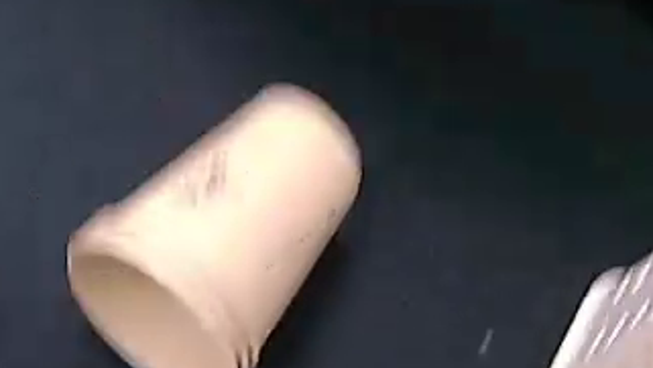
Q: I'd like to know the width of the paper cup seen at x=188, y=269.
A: 67 mm
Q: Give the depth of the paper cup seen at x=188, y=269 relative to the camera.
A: 313 mm
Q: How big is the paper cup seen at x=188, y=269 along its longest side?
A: 127 mm
